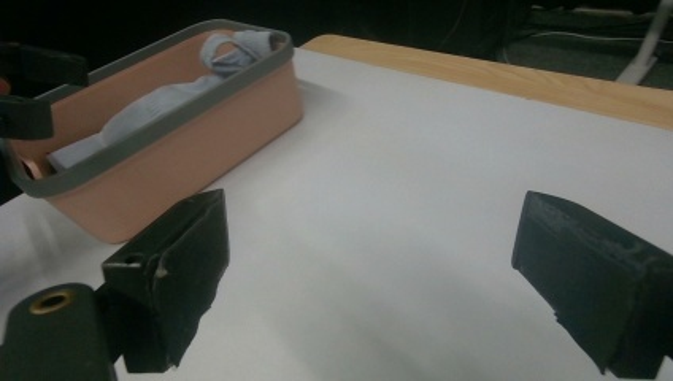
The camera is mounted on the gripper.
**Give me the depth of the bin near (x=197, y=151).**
0.315 meters

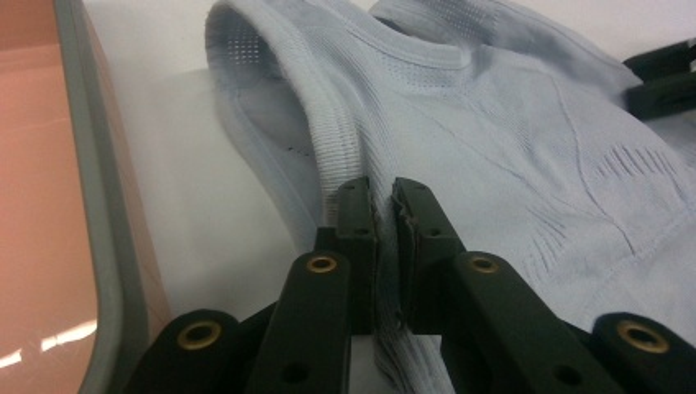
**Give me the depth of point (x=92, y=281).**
0.157 meters

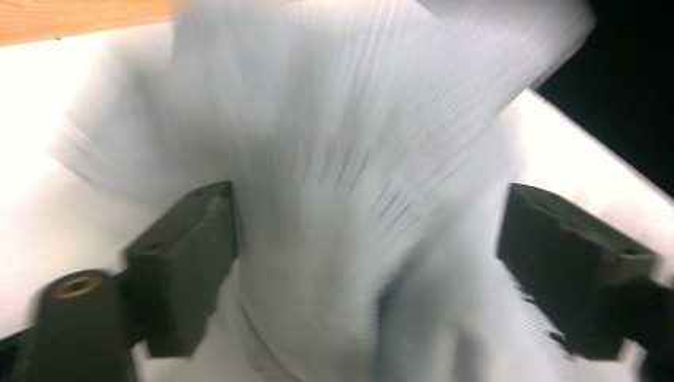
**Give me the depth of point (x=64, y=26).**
0.275 meters

